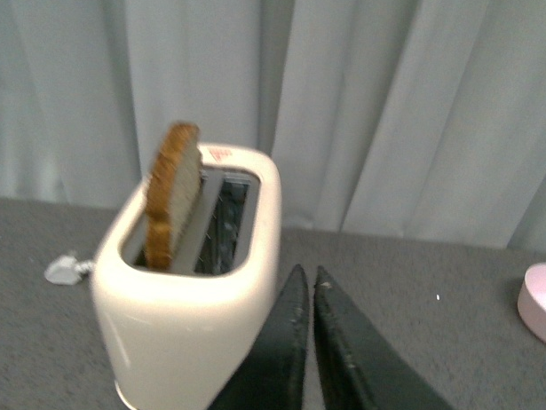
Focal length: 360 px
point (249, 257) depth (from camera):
24.5cm
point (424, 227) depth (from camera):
54.6cm
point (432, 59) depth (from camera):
40.1cm
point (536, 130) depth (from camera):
44.7cm
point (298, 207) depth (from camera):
54.3cm
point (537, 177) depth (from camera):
48.7cm
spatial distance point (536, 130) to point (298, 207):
32.5cm
